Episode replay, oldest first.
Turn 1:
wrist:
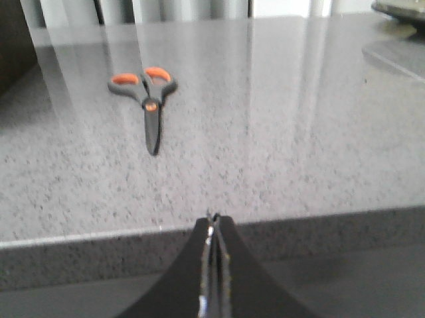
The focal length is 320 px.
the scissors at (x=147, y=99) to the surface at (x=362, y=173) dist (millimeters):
227
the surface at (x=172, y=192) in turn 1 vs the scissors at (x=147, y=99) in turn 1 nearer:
surface at (x=172, y=192) in turn 1
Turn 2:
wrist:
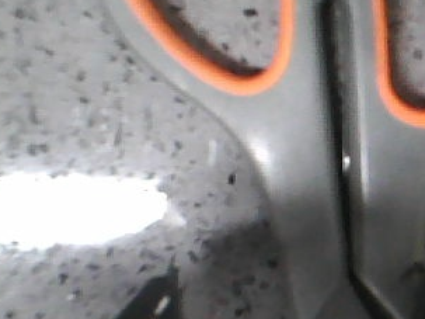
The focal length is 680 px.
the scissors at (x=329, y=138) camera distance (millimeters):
129
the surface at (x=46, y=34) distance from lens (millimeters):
142
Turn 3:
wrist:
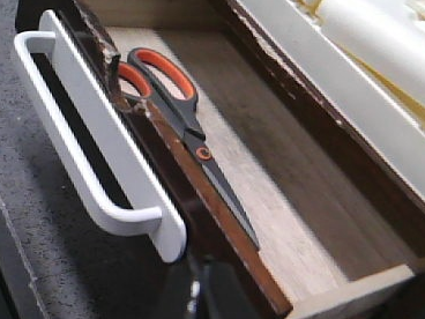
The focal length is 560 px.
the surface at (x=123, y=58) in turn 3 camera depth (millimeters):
444
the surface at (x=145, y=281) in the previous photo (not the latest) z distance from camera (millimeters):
145
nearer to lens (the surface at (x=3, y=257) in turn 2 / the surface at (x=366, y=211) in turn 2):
surface at (x=366, y=211) in turn 2
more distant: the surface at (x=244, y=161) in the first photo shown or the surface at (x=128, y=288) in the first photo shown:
surface at (x=244, y=161) in the first photo shown
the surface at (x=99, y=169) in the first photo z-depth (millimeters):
259
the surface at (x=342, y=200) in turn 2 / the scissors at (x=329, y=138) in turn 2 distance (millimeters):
13
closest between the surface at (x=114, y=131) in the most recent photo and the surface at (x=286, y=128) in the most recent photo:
surface at (x=114, y=131) in the most recent photo
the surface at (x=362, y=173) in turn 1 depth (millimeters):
248
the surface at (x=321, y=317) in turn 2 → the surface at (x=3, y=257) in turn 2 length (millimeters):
66
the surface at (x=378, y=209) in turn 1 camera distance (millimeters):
216
